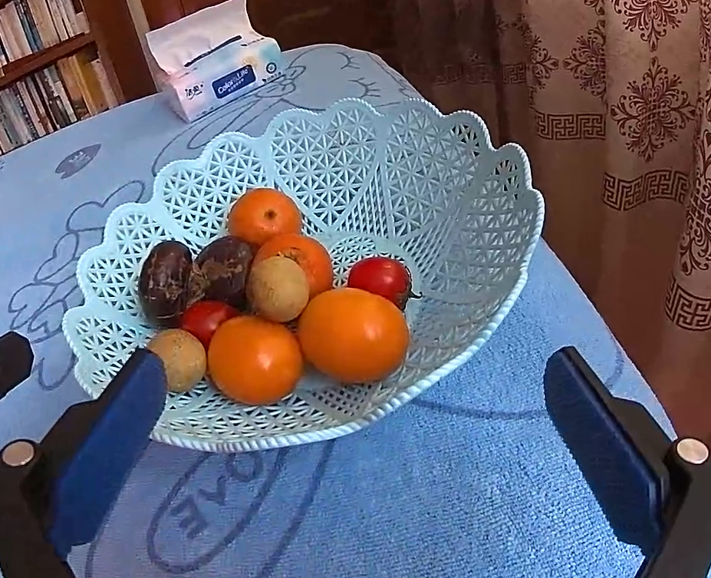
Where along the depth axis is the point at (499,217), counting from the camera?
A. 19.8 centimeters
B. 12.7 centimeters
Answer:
A
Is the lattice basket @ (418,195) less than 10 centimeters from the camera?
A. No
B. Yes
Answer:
A
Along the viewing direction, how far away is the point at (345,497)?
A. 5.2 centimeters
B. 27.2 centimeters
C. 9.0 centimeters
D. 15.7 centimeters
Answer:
D
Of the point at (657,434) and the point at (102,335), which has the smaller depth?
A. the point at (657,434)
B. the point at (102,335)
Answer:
A
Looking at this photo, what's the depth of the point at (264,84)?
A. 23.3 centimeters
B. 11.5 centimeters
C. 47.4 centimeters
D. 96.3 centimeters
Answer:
C
